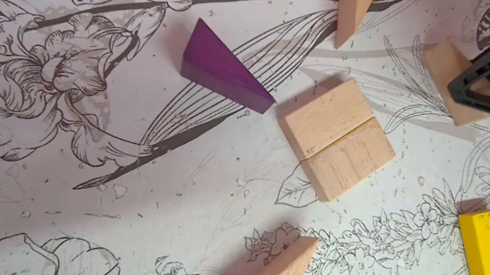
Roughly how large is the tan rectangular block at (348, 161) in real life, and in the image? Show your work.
Actual span ≈ 6.2 cm
Edges: (312, 184), (387, 137)
Apparent span = sqrt((387 - 312)^2 + (184 - 137)^2) = 89 px
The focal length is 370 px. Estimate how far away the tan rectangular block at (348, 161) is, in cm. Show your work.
Depth = focal length * actual span / apparent span = 370 * 6.2 / 89 = 25.8 cm
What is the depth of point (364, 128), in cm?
25.0
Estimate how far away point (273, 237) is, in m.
0.234
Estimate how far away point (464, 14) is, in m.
0.315
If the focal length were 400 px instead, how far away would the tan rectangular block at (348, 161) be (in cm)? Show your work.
Depth = focal length * actual span / apparent span = 400 * 6.2 / 89 = 27.9 cm
